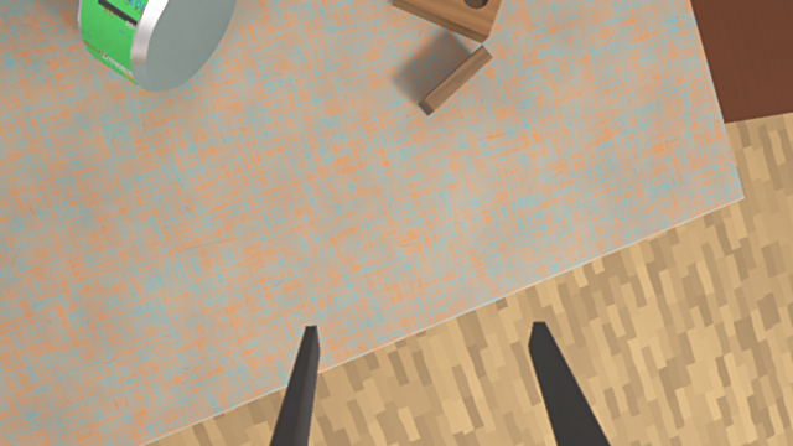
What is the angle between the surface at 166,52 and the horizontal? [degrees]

90

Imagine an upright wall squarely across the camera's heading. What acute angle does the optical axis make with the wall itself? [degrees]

8

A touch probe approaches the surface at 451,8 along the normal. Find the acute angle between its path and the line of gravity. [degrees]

0

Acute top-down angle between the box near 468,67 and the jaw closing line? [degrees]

41

